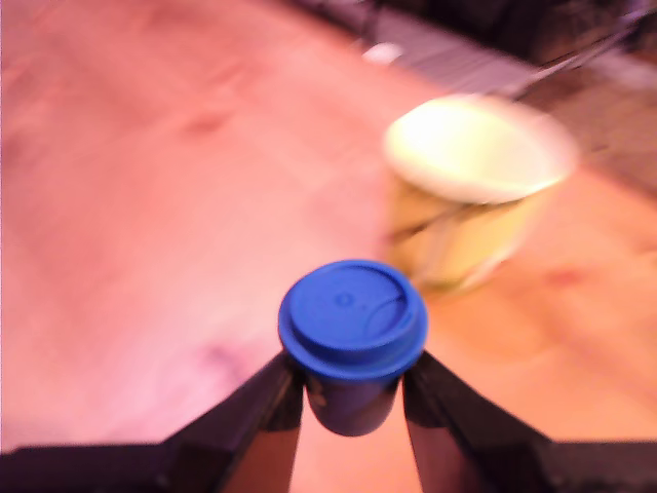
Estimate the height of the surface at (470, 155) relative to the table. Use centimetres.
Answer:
5.6 centimeters
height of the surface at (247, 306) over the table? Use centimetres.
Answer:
0.0 centimeters
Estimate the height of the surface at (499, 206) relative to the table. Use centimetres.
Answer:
7.5 centimeters
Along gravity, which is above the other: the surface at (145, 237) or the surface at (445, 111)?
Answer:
The surface at (445, 111)
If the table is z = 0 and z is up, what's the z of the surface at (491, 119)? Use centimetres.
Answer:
7.8 centimeters
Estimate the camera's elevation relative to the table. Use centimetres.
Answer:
20.6 centimeters
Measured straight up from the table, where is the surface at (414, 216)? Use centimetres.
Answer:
5.9 centimeters
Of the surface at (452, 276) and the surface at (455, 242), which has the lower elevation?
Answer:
The surface at (452, 276)
